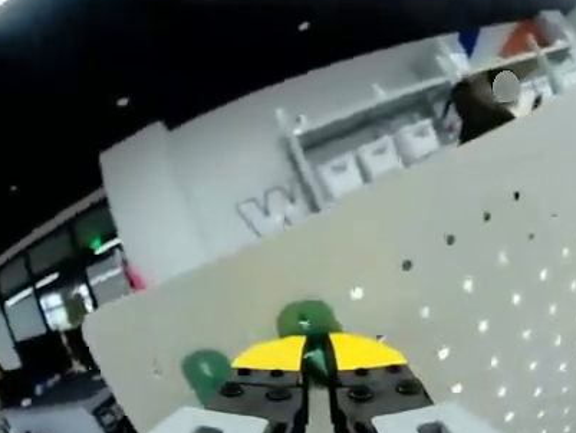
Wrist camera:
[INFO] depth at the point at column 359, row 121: 237 centimetres.
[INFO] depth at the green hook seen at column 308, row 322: 12 centimetres.
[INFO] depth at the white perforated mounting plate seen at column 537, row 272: 13 centimetres.
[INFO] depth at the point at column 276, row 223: 267 centimetres.
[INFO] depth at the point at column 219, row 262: 13 centimetres.
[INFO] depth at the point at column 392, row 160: 207 centimetres.
